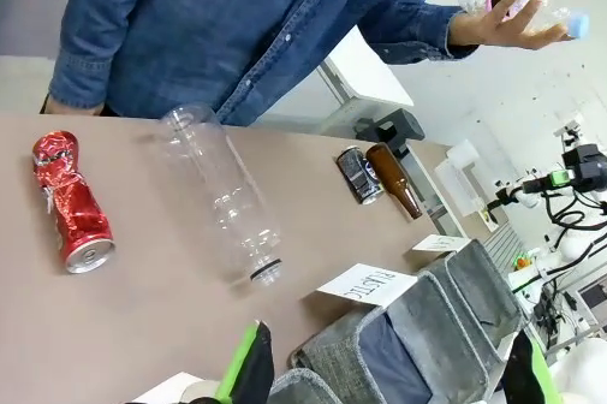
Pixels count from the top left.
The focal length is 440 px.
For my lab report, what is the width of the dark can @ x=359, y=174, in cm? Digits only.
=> 6
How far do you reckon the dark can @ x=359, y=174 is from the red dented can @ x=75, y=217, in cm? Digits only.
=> 59
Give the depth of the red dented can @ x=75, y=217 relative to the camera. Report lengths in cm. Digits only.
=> 32
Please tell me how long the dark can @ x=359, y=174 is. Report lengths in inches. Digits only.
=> 4
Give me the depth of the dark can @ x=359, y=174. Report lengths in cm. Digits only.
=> 84
